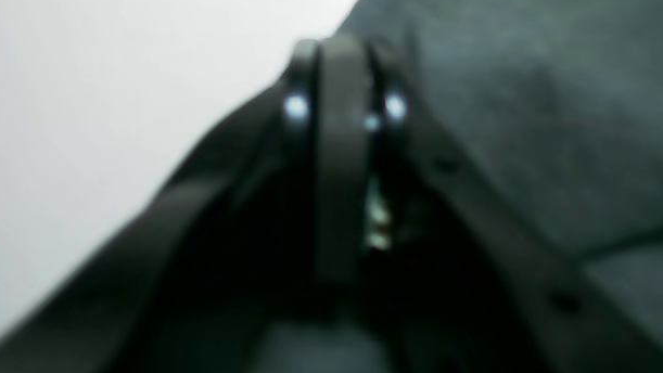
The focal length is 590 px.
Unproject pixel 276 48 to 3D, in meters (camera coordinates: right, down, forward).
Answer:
(-0.011, -0.029, 0.119)

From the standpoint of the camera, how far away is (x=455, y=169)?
0.282ft

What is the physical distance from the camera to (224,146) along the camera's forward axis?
0.09 meters

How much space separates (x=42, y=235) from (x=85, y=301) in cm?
7.4

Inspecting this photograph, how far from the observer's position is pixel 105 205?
12.4 centimetres

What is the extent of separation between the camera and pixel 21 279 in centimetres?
12.6

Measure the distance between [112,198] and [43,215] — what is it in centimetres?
1.6

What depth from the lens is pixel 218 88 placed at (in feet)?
0.40

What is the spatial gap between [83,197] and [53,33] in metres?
0.04

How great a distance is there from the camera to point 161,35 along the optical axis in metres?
0.12

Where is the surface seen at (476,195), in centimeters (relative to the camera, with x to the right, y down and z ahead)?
(2.0, 0.1, 8.0)

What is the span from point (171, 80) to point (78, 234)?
0.123ft

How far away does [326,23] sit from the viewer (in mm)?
118

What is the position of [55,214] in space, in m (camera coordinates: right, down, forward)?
(-0.058, 0.005, 0.126)

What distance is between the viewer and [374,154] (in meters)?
0.10

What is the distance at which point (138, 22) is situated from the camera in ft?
0.41
